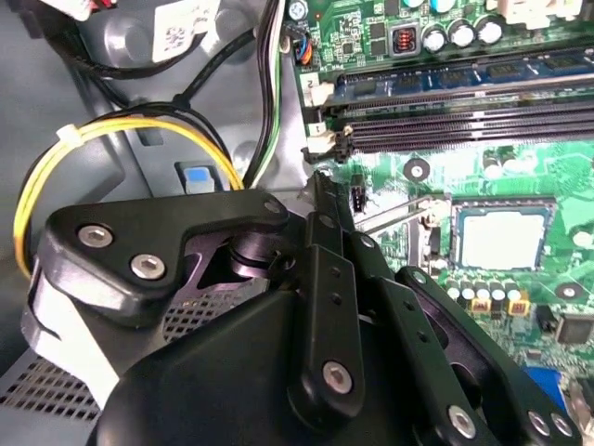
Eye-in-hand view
**Estimate the real-world distance between the cpu @ (501,239) and the thin metal lever @ (400,212). Round it.**
0.05 meters

**What's the distance to the thin metal lever @ (400,212) from the camera position? Round it.**
0.19 meters

**How far does the camera sit from the cpu @ (501,239)? Round it.**
0.17 meters

